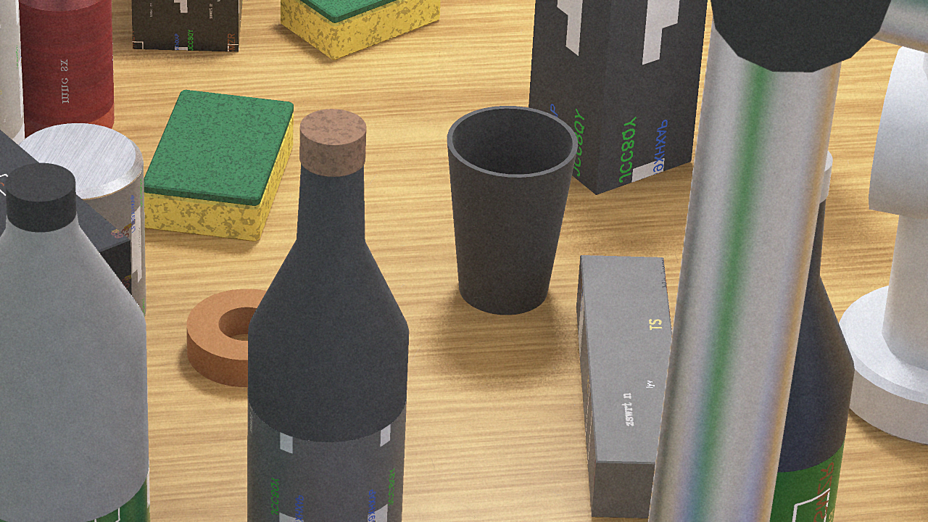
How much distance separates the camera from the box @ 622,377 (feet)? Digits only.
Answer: 5.6
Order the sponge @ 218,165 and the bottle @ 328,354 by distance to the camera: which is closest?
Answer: bottle
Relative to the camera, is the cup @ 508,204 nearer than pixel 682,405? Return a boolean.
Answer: false
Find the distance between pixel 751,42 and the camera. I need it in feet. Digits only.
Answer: 3.7
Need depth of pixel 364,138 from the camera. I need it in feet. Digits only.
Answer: 4.6
